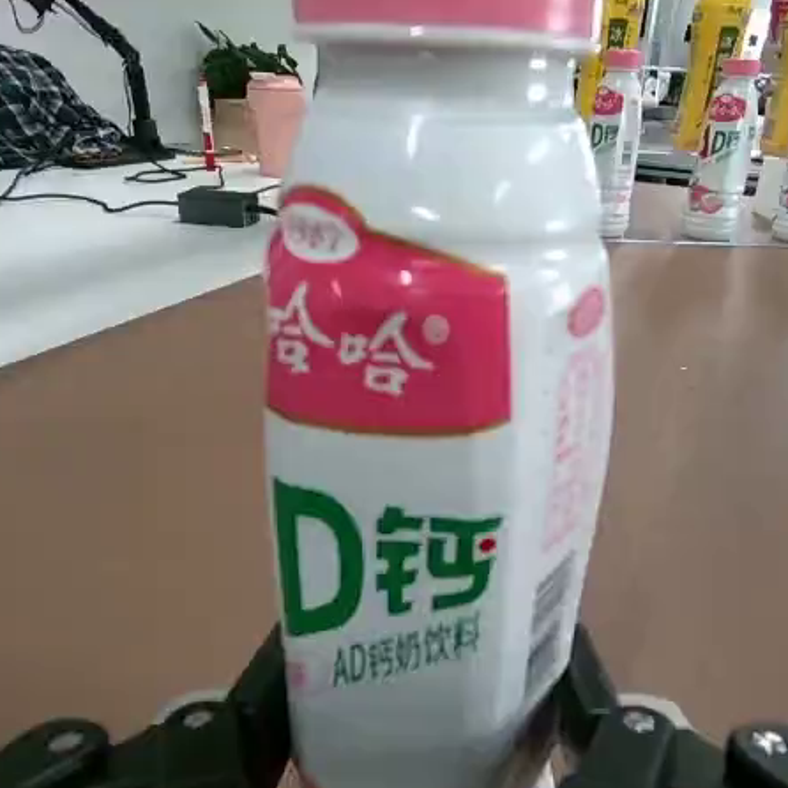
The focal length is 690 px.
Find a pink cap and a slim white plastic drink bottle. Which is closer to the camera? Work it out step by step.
Pink cap: at (619, 60), depth ≈ 74.4 cm
Slim white plastic drink bottle: at (439, 417), depth ≈ 8.2 cm
Comparison: 8.2 < 74.4
Answer: slim white plastic drink bottle
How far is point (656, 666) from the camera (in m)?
0.232
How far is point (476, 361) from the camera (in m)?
0.080
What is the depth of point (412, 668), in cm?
10.1
